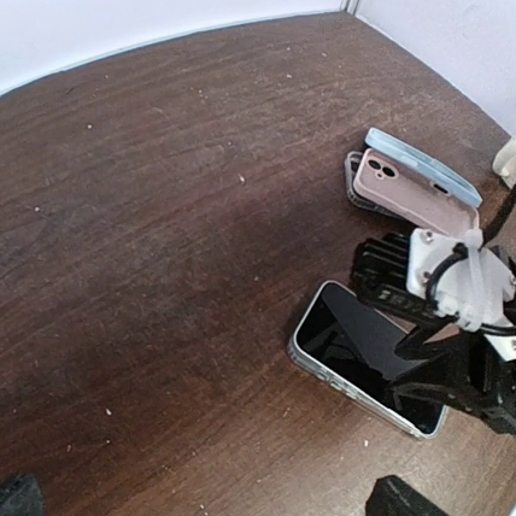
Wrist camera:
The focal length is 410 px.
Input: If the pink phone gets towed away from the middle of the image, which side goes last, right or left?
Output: Left
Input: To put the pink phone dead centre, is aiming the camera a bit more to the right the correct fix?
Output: Yes
